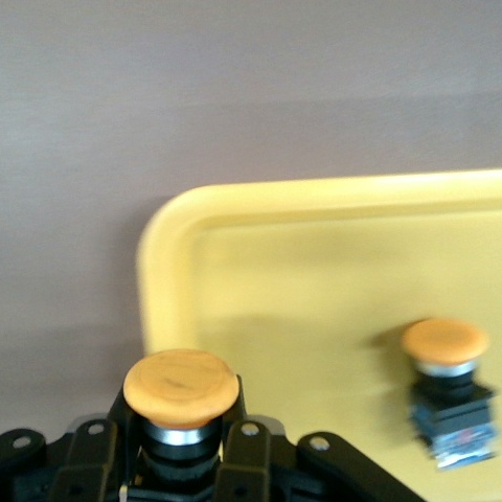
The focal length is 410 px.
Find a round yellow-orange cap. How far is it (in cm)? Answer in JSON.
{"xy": [181, 387], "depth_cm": 12.7}
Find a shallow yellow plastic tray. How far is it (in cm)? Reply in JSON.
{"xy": [297, 279], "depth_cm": 22.8}
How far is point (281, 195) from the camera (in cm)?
19.6
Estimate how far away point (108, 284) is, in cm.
22.2
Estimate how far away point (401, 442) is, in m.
0.254
